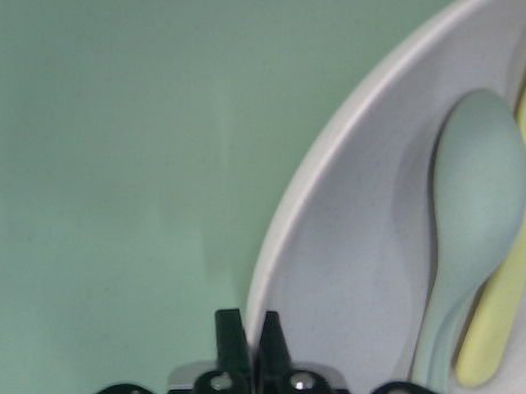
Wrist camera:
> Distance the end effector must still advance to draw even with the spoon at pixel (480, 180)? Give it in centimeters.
3.6 centimeters.
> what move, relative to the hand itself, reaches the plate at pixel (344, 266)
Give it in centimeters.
Right: 3.5 centimeters, up: 1.5 centimeters and forward: 3.1 centimeters.
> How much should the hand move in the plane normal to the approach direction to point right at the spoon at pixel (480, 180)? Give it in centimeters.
Right: 8.2 centimeters and up: 4.5 centimeters.
